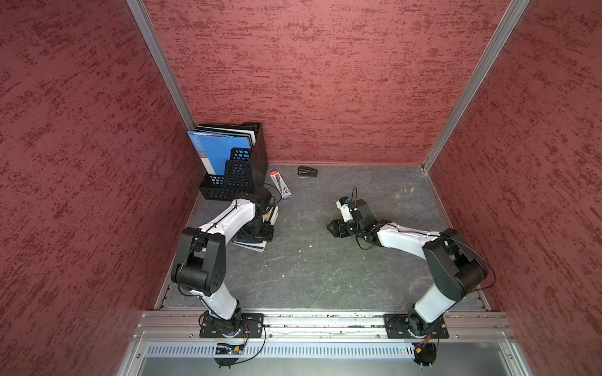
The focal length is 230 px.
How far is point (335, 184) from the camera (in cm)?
115.1
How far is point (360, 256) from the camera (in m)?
0.92
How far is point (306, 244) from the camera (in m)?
0.94
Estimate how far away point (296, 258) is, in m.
0.91
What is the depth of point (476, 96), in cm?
91.3
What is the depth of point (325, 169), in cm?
121.6
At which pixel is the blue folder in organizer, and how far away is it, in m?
(214, 150), 0.940 m
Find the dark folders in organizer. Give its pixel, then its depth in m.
(219, 129), 0.934 m
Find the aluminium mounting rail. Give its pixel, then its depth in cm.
(300, 327), 76.8 cm
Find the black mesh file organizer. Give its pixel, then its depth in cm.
(247, 168), 87.5 cm
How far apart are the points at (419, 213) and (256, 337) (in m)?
0.83
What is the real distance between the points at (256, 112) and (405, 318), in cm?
99.3
